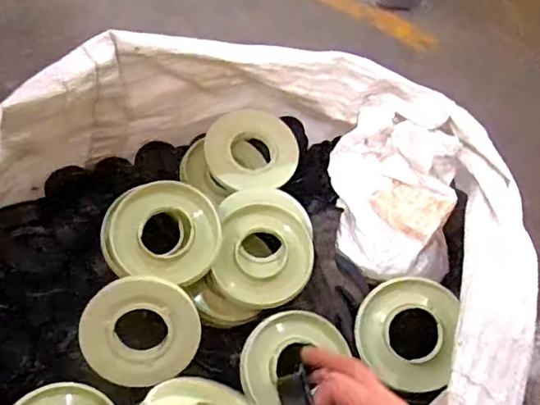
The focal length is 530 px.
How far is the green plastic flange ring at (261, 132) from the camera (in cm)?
75.6
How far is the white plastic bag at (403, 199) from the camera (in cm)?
68.7
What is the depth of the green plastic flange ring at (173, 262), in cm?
64.6
